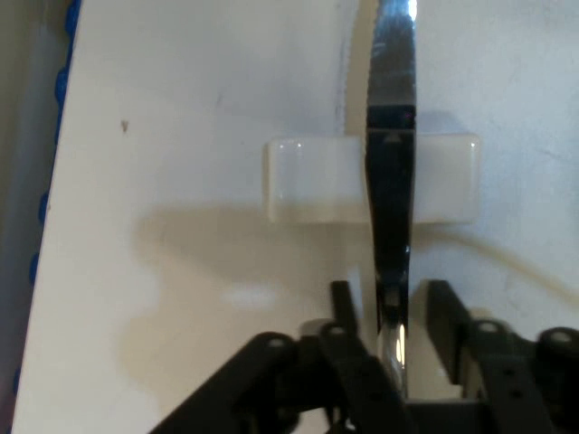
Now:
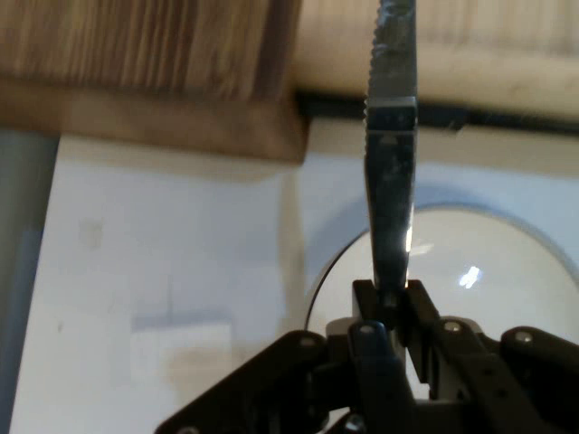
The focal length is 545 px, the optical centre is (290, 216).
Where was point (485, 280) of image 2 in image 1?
out of view
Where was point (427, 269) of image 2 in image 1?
out of view
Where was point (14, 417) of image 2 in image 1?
[47, 273]
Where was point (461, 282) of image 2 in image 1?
out of view
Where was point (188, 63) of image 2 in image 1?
out of view
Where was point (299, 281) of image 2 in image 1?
out of view
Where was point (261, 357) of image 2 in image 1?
on the gripper
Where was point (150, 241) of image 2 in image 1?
out of view
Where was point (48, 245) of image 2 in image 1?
out of view
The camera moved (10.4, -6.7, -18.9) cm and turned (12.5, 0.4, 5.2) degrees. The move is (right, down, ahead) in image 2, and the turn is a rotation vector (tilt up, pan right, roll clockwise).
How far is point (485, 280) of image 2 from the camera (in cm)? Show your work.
In image 1: out of view, so can't triangulate
Estimated depth ≈ 36.7 cm
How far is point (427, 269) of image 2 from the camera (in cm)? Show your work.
In image 1: out of view, so can't triangulate
Estimated depth ≈ 37.0 cm
